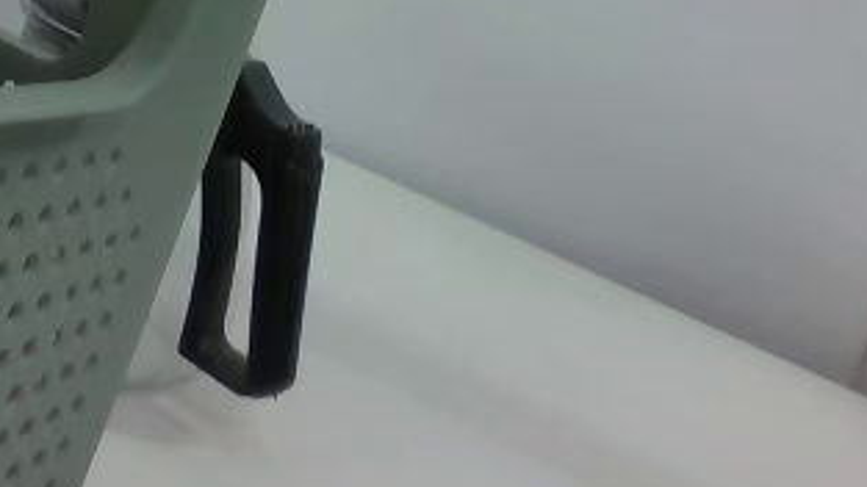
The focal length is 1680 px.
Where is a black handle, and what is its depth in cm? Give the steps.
Position in the image: (267, 139)
Endpoints: (233, 392), (275, 85)
Span in the image = sqrt((275 - 233)^2 + (392 - 85)^2) = 310 px
Real span: about 10.4 cm
Distance from the camera = focal length * real span / span in the image = 1680 * 10.4 / 310 = 56.4 cm
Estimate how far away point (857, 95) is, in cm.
87.5
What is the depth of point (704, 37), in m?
0.906
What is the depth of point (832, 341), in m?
0.885
